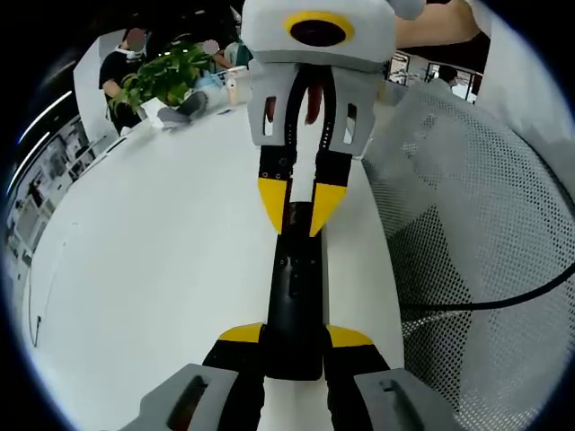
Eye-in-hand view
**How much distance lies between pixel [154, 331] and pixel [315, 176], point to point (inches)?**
about 7.2 inches

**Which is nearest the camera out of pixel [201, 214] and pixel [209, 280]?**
pixel [209, 280]

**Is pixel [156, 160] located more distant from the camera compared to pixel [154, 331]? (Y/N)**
Y

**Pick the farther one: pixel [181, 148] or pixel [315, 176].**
pixel [181, 148]

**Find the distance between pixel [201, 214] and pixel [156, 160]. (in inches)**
about 10.0 inches

